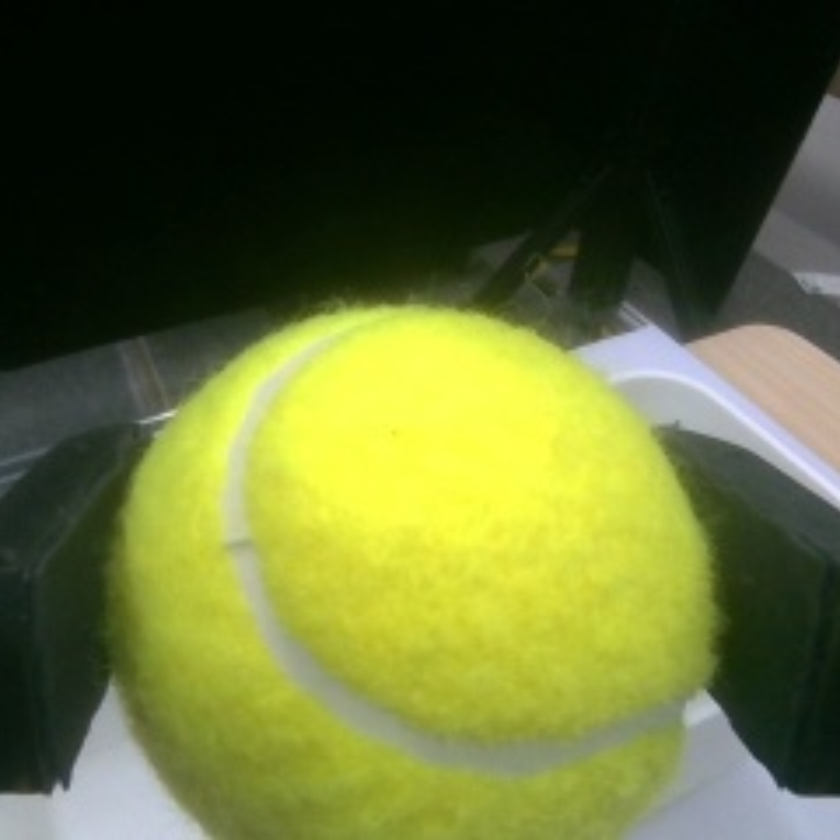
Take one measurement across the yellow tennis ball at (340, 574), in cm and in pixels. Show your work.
Real size ≈ 6.2 cm
Opposite edges: (113, 574), (708, 574)
Size in the image = 708 − 113 = 595 px
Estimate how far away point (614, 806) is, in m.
0.070
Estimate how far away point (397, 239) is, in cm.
131.8
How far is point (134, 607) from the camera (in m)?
0.077
